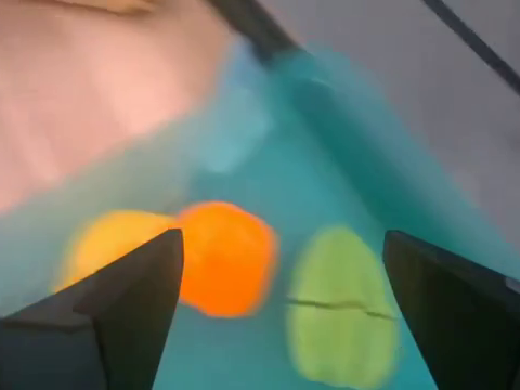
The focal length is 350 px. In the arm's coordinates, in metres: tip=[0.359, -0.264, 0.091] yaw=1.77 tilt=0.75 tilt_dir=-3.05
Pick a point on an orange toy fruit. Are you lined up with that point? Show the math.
Orange toy fruit: pixel (230, 239)
Where the gripper would land if lowered vertically: (256, 277)
Offset right in the image ≈ -0.012 m
Offset up in the image ≈ 0.016 m
Image right, in the arm's axes = (cos(yaw), sin(yaw)) = (cos(1.77), sin(1.77)) = (-0.198, 0.980)
Image up, in the arm's axes = (-sin(yaw), cos(yaw)) = (-0.980, -0.198)
Move = offset right · image right + offset up · image up = -0.012 · (-0.198, 0.980) + 0.016 · (-0.980, -0.198) = (-0.013, -0.015) m
Target = tip + move = (0.359, -0.264) + (-0.013, -0.015) = (0.346, -0.279) m
Distance to move = √((-0.013)² + (-0.015)²) = 0.01985 m
Lined up (within 0.02 m)? 0.01985 < 0.02, so yes
